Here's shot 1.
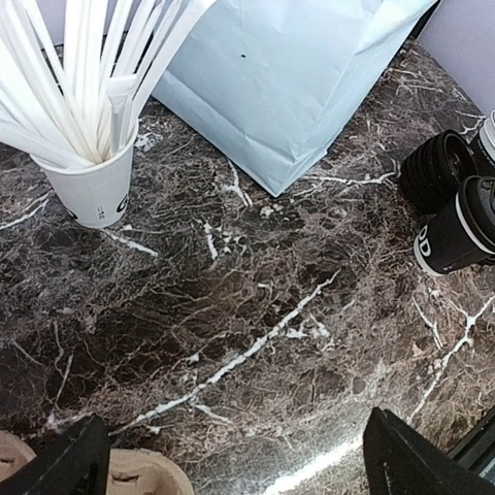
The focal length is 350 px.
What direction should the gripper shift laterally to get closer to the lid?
Right.
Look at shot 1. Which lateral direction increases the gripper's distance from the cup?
Left.
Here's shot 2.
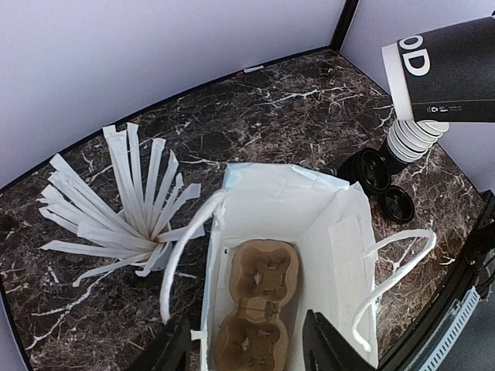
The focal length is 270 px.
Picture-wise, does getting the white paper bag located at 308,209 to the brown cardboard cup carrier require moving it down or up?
Down.
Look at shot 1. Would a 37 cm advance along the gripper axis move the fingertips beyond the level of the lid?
Yes.
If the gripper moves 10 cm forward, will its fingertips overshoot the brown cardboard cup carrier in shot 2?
No.
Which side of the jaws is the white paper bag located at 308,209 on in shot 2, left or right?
Right.
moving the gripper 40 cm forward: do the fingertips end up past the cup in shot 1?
Yes.
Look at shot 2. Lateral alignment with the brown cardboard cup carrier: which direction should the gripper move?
Right.
